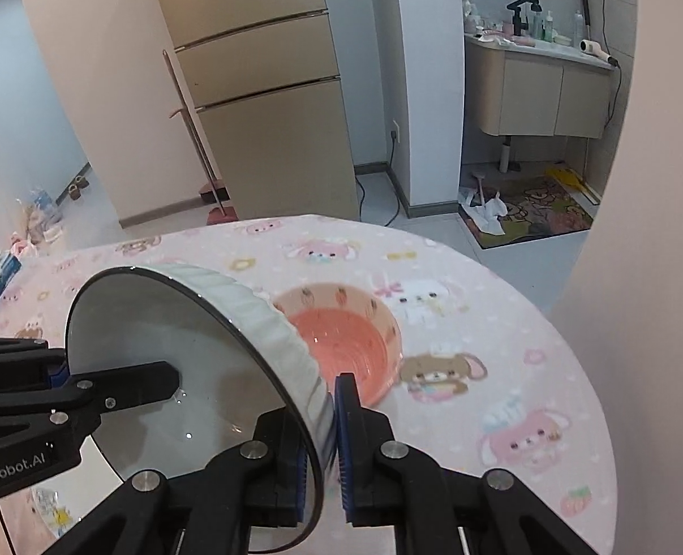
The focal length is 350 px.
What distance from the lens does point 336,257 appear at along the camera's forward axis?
16.61 inches

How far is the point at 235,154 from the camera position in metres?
1.20

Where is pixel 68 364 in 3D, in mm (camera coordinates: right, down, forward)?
(-115, 36, 111)

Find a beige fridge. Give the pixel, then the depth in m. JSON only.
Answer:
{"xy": [260, 85], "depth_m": 1.020}

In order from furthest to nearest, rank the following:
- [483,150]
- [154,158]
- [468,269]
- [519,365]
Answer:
[483,150] > [154,158] > [468,269] > [519,365]

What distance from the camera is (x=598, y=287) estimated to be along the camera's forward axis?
0.39m

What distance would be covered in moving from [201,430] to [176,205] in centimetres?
198.7

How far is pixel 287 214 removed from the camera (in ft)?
4.70

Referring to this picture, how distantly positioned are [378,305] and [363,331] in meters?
0.03

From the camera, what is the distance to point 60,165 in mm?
2418

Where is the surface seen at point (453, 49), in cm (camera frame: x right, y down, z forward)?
(42.7, -83.7, 103.2)

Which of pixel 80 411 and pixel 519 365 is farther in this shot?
pixel 519 365

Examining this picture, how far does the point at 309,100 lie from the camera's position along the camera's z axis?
108.3 centimetres

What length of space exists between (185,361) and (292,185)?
125.9 cm

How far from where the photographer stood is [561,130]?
1286 mm

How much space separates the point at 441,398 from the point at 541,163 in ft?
7.06

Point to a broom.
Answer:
(203, 158)

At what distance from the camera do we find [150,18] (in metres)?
1.07

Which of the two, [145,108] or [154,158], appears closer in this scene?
[145,108]
